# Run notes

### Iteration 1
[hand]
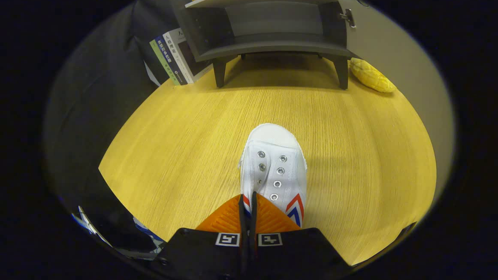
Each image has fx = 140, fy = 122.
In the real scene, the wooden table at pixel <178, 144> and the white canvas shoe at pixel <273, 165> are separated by 19.4 centimeters, point to point.
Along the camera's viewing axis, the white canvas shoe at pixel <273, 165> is 14.4 centimeters out.
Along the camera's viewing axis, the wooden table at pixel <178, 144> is 25.0 centimeters out.

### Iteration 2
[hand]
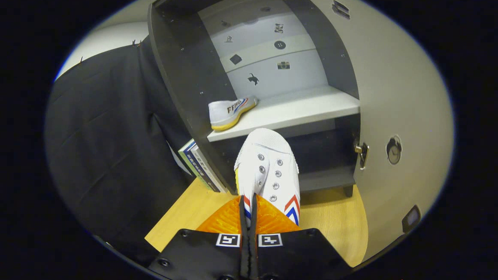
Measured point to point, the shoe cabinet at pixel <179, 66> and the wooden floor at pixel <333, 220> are 57.9 centimeters apart.
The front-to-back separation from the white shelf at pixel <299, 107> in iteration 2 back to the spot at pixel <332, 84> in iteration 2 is 5.6 centimeters.
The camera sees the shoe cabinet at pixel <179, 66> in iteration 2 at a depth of 25.3 centimeters.
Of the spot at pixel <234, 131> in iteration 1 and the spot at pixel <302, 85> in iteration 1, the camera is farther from the spot at pixel <302, 85> in iteration 1.
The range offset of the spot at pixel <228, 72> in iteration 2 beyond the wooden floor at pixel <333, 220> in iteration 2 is 20.5 centimeters.
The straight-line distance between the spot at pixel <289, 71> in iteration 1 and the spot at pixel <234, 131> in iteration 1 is 25.3 centimeters.
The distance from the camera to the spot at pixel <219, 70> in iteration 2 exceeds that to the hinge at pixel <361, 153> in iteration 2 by 22.4 centimeters.
